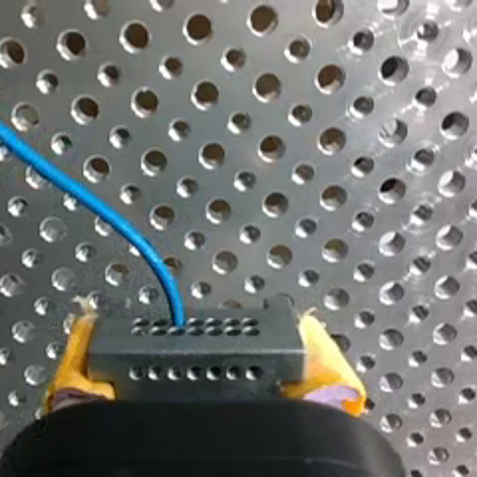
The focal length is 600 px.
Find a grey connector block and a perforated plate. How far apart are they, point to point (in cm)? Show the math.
Grey connector block: pixel (225, 358), depth ≈ 10.9 cm
Perforated plate: pixel (344, 150), depth ≈ 20.3 cm
Offset across the image ≈ 7.2 cm
Depth offset = 20.3 - 10.9 = 9.4 cm
Distance = √(offset across the image² + depth offset²) = √(7.2² + 9.4²) = 11.8 cm
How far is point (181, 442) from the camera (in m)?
0.078
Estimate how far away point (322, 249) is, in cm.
21.8
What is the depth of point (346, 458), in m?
0.078
